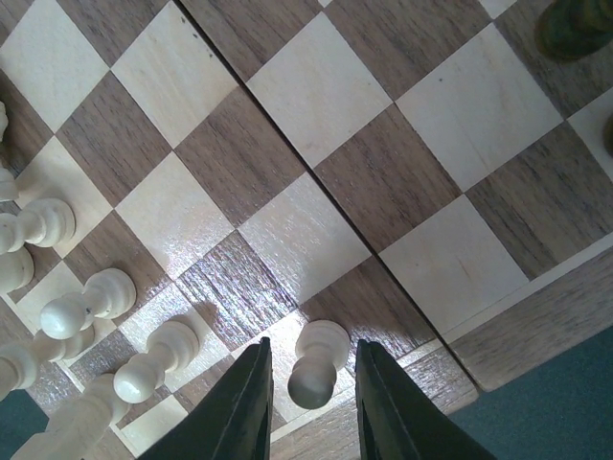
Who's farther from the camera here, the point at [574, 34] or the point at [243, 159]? point at [243, 159]
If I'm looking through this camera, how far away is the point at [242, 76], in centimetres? 10.5
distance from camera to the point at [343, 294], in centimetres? 11.2
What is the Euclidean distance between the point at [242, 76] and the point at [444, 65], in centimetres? 5.4
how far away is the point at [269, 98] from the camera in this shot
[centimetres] 10.4
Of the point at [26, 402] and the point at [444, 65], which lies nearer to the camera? point at [444, 65]
